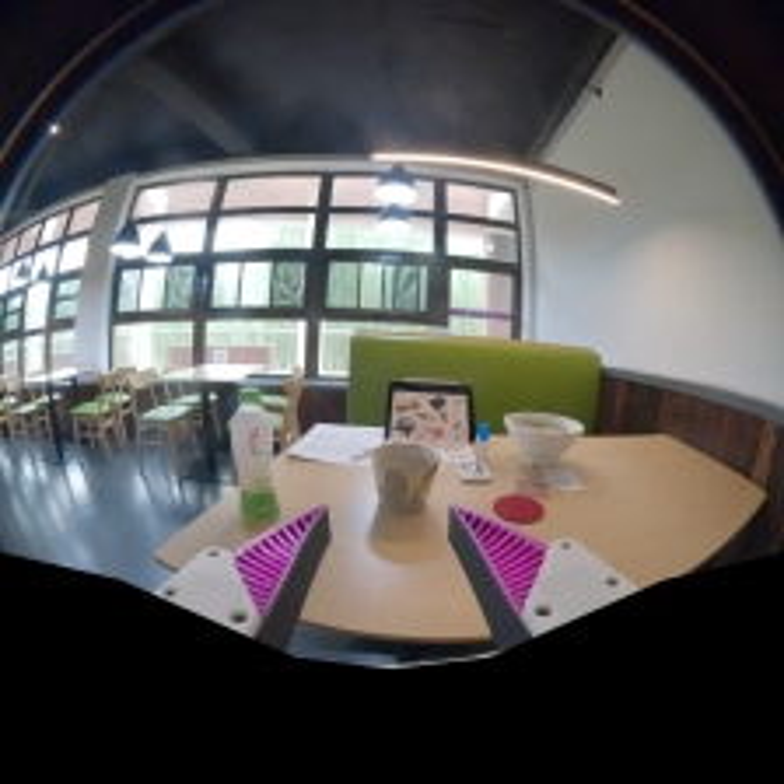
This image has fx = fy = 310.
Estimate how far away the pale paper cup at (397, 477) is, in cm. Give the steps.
Physical size ~ 8.2 cm
Opposite edges: (376, 477), (432, 477)
Size in pixels = 432 - 376 = 56 px
Depth = focal length * physical size / size in pixels = 310 * 8.2 / 56 = 45.4 cm
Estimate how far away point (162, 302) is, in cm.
267.9
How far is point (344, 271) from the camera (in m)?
3.158
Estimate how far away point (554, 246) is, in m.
2.609
